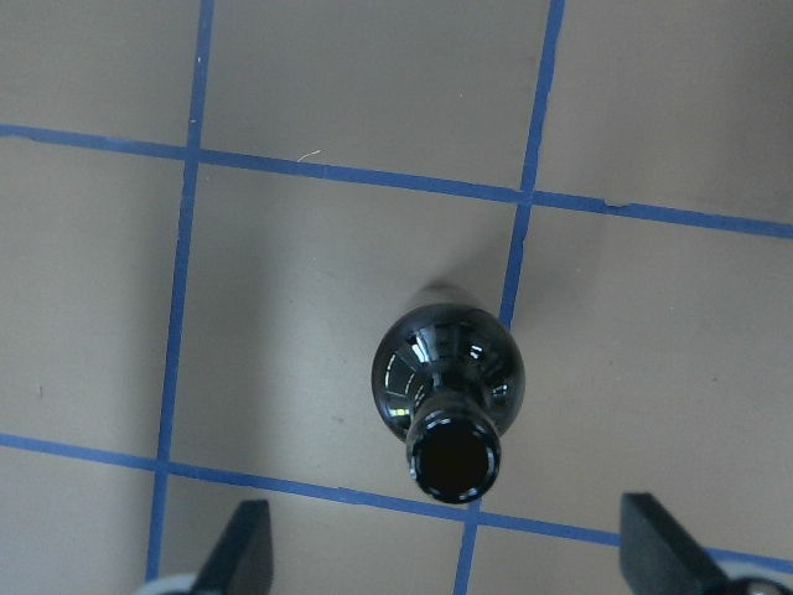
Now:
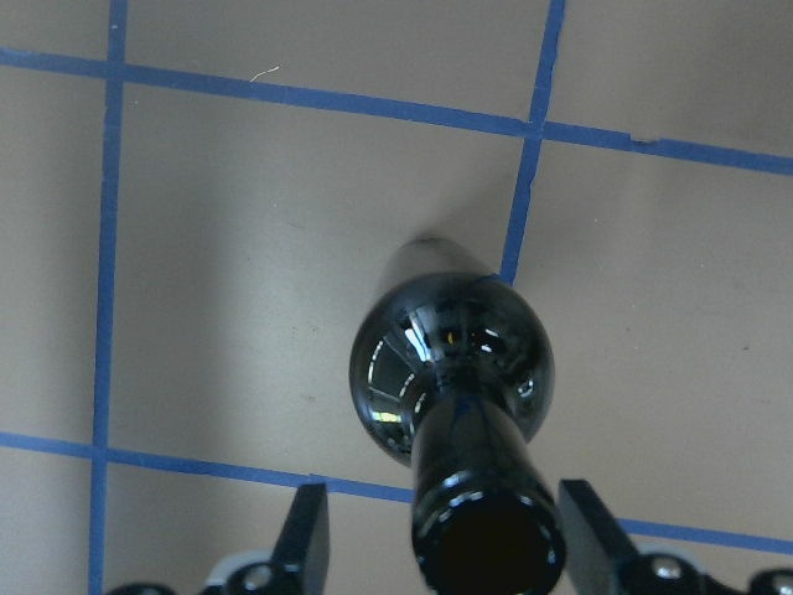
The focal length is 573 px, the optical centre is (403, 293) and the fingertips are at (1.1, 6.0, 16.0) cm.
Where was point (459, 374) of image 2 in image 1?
[448, 372]
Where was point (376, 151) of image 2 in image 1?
[396, 215]
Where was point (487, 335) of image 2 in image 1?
[473, 349]
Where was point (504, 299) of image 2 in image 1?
[488, 324]
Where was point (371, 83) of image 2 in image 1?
[393, 162]
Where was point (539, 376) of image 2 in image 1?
[512, 382]
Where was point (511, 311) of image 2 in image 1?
[492, 334]
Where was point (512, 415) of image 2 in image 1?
[486, 407]
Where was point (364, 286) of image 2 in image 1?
[387, 325]
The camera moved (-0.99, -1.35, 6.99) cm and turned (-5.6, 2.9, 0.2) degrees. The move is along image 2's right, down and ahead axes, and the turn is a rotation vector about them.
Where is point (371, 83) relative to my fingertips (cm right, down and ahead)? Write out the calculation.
In image 1: (393, 162)
Lens distortion: small
Corrected for the turn = (393, 162) rotated by (5.6, -2.9, -0.2) degrees = (363, 101)
Shift in y = 101 - 83 = 18 px
Pixels from centre = 101 - 293 = -192 px
Depth = (focal length * move down - pixels from centre * move ahead) / shift = (573 * (-1.35) - (-192) * 6.99) / 18 = (-773.55 - (-1342.08)) / 18 = 568.53 / 18 = 31.6 cm
Right of the camera = (x - centre x) * depth / focal length = (371 - 403) * 31.6 / 573 = -1.8 cm
Down from the camera = (y - centre y) * depth / focal length = (83 - 293) * 31.6 / 573 = -11.6 cm
From the fingertips = (right, down, depth) - fingertips = (-1.8, -11.6, 31.6) - (1.1, 6.0, 16.0) = (-2.9, -17.6, 15.6) cm
Between the fingers? no
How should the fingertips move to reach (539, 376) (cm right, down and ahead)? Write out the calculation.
In image 1: (512, 382)
Lens distortion: small
Corrected for the turn = (512, 382) rotated by (5.6, -2.9, -0.2) degrees = (481, 324)
Shift in x = 481 - 539 = -58 px
Pixels from centre = 481 - 403 = 78 px
Depth = (focal length * move right - pixels from centre * move ahead) / shift = (573 * (-0.99) - 78 * 6.99) / (-58) = (-567.27 - 545.22) / (-58) = -1112.49 / (-58) = 19.2 cm
Right of the camera = (x - centre x) * depth / focal length = (539 - 403) * 19.2 / 573 = 4.6 cm
Down from the camera = (y - centre y) * depth / focal length = (376 - 293) * 19.2 / 573 = 2.8 cm
From the fingertips = (right, down, depth) - fingertips = (4.6, 2.8, 19.2) - (1.1, 6.0, 16.0) = (3.5, -3.2, 3.2) cm
Between the fingers? no
